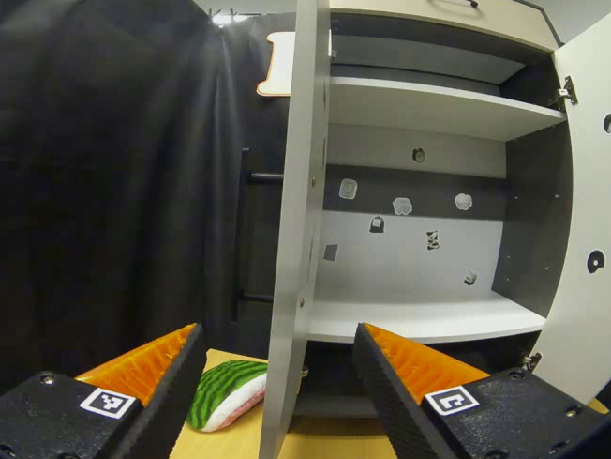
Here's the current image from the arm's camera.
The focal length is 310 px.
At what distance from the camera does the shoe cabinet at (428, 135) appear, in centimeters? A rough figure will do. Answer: 65 centimeters.
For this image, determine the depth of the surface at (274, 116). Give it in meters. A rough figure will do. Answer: 0.81 meters.
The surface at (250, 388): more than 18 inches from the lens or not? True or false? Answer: True.
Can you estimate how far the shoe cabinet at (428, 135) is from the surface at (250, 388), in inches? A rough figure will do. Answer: 31 inches.
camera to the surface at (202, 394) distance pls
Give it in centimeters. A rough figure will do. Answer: 55 centimeters.
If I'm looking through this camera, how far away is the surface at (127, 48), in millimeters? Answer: 478 millimeters.
